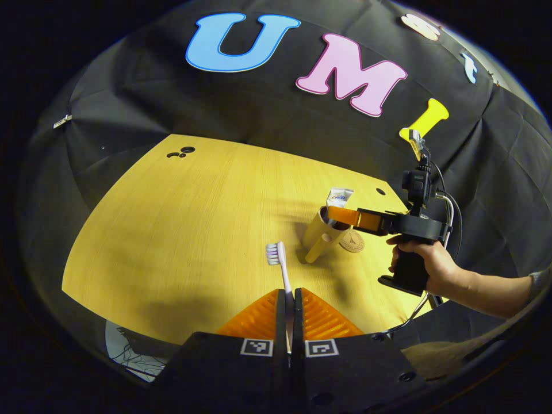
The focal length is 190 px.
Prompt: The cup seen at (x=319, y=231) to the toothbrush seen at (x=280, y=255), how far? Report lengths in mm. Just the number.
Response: 218

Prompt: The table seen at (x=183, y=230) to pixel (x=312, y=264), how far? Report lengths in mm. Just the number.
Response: 291

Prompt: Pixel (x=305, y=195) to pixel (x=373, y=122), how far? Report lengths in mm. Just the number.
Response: 430

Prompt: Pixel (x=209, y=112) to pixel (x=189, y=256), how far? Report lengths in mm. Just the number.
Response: 533

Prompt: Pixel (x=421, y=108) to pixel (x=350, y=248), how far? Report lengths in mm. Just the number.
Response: 700

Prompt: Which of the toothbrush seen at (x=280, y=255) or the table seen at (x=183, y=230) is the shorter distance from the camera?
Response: toothbrush

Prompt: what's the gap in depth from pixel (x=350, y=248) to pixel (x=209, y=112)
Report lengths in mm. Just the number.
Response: 97

